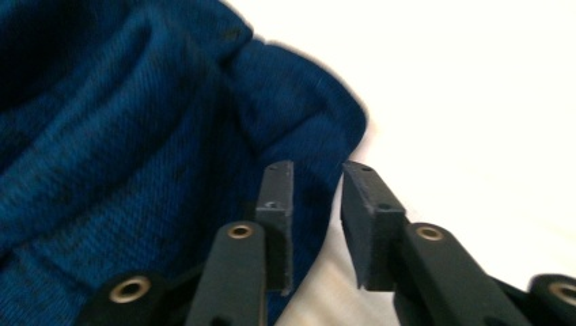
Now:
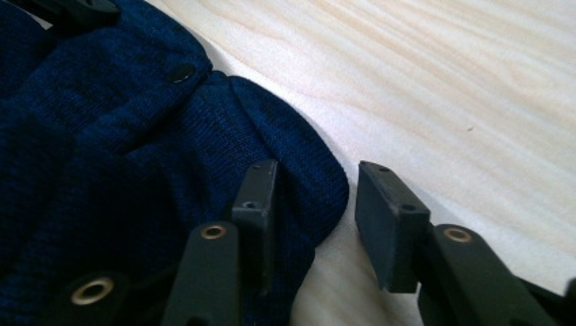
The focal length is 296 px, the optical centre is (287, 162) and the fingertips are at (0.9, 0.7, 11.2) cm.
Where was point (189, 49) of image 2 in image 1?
[234, 18]
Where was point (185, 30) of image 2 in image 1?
[226, 6]
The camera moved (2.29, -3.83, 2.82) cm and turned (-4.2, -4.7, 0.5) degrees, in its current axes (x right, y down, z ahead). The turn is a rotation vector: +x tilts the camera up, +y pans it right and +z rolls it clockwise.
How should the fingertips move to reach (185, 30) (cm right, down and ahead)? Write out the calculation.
In image 1: (226, 6)
Lens distortion: small
Without the rotation = (226, 6) rotated by (4.2, 4.7, -0.5) degrees = (247, -20)
Shift in x = 247 - 185 = 62 px
Pixels from centre = 247 - 287 = -40 px
Depth = (focal length * move right - pixels from centre * move ahead) / shift = (296 * 2.29 - (-40) * 2.82) / 62 = (677.84 - (-112.8)) / 62 = 790.64 / 62 = 12.8 cm
Right of the camera = (x - centre x) * depth / focal length = (185 - 287) * 12.8 / 296 = -4.4 cm
Down from the camera = (y - centre y) * depth / focal length = (30 - 162) * 12.8 / 296 = -5.7 cm
Offset = (right, down, depth) - fingertips = (-4.4, -5.7, 12.8) - (0.9, 0.7, 11.2) = (-5.3, -6.4, 1.6) cm
Would closing now pinch that exact spot? no
